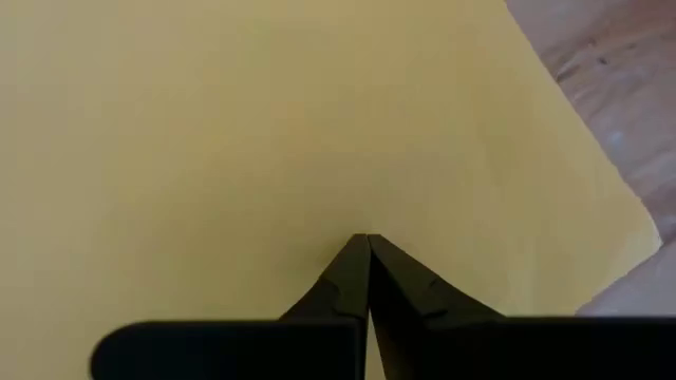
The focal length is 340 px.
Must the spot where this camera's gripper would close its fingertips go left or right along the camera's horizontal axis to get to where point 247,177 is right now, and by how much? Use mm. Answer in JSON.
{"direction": "left", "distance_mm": 40}

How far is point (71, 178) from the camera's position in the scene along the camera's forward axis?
106 millimetres

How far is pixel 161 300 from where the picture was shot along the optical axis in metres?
0.109

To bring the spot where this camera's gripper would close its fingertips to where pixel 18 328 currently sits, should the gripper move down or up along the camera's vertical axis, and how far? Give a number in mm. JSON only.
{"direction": "down", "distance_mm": 23}

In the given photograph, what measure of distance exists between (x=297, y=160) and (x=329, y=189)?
1.4 cm

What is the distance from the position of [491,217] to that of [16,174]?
14.9 centimetres

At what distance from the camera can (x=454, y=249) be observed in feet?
0.358

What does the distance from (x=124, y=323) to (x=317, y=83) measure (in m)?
0.098

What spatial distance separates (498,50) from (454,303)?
3.47 inches

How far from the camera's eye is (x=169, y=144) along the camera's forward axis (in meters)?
0.108

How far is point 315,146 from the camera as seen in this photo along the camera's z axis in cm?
10.9

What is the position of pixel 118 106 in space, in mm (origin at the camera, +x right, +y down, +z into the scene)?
(-70, -28, 106)

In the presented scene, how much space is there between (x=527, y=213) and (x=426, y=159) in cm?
3.7

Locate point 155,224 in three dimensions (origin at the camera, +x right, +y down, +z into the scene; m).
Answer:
(-0.059, 0.010, 0.109)

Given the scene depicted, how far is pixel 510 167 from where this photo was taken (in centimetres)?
11.0

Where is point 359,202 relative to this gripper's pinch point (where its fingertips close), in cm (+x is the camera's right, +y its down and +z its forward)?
(-0.4, -1.6, 0.0)

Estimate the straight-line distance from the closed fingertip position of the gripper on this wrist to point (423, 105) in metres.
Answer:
0.050

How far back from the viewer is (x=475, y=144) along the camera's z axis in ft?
0.361

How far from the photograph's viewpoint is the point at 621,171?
0.366 ft

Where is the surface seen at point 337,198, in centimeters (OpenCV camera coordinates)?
(-0.1, 0.2, 11.0)

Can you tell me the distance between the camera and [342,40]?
109mm
